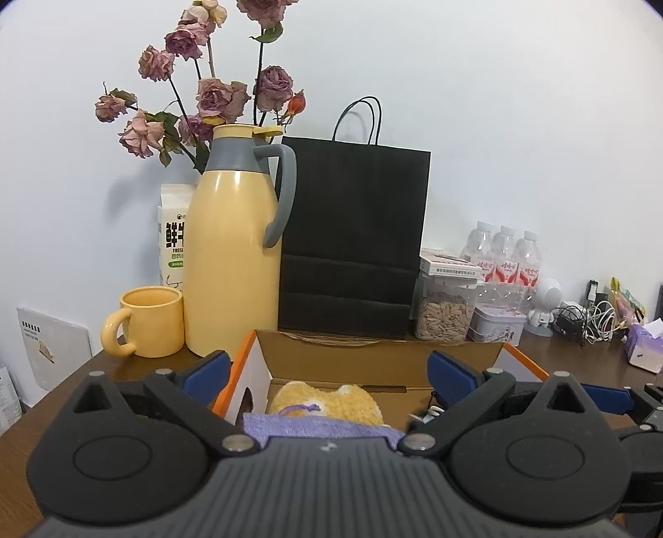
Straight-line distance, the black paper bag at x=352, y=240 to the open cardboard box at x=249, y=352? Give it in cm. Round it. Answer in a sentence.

In the real scene, the black paper bag at x=352, y=240 and the open cardboard box at x=249, y=352 are separated by 28 centimetres, point to point.

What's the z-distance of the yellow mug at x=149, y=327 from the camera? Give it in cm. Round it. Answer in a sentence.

The camera sees the yellow mug at x=149, y=327 at a depth of 35 centimetres.

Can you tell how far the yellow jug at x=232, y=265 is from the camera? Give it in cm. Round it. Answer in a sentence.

The distance from the camera to the yellow jug at x=232, y=265 comes out to 37 centimetres.

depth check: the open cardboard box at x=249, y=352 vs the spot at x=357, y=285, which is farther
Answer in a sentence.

Of the open cardboard box at x=249, y=352 and the spot at x=357, y=285, the one farther from the camera is the spot at x=357, y=285.

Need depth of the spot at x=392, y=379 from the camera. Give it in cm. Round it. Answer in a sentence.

The photo places the spot at x=392, y=379 at a depth of 36 centimetres.

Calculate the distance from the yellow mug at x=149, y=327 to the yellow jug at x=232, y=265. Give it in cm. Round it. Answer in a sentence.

Between the yellow mug at x=149, y=327 and the yellow jug at x=232, y=265, the distance is 14 centimetres.

